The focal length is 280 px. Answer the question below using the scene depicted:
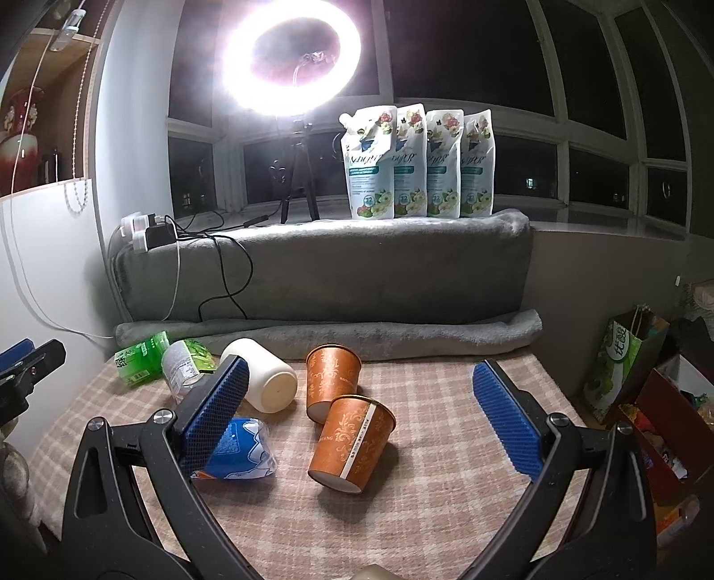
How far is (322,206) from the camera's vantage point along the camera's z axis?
1145mm

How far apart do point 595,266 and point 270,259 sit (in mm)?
606

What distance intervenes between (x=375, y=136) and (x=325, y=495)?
0.54m

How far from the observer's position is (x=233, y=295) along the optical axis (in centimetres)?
43.7

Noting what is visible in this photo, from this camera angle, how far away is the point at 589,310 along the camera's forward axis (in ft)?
1.39

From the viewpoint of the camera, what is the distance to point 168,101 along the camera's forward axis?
56.9 cm

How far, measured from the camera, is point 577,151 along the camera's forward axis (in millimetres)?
952

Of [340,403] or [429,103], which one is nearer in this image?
[340,403]

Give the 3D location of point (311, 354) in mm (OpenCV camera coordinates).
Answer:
(-61, 92, 342)

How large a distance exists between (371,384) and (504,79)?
4.522 feet

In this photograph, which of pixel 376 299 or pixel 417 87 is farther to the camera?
pixel 417 87

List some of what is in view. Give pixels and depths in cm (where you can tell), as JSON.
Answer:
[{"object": "glaring ring light", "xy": [290, 54]}, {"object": "cream plastic tumbler", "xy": [263, 379], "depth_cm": 28.8}, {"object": "grey blanket", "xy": [313, 268], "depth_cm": 41.8}, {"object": "checked beige cloth", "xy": [446, 513]}]

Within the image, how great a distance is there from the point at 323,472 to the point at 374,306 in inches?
11.02

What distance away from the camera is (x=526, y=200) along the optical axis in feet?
3.55

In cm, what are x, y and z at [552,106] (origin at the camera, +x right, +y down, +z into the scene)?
(96.5, -87.6, 90.0)

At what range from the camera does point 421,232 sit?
1.297 ft

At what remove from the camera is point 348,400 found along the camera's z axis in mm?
250

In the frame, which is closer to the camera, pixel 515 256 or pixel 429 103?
pixel 515 256
